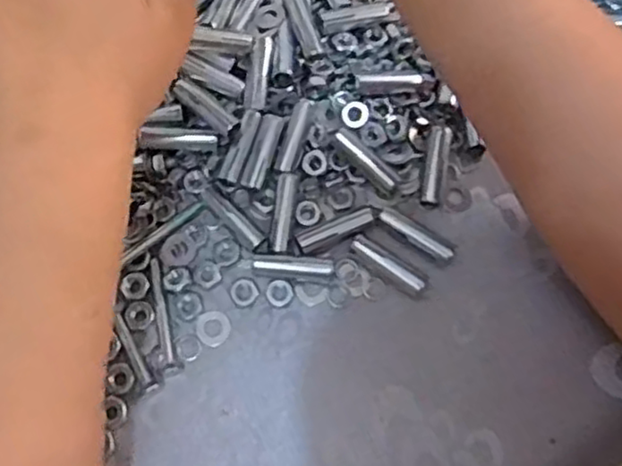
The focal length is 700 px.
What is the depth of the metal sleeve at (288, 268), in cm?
33.8
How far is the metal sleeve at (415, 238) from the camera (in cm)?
34.2
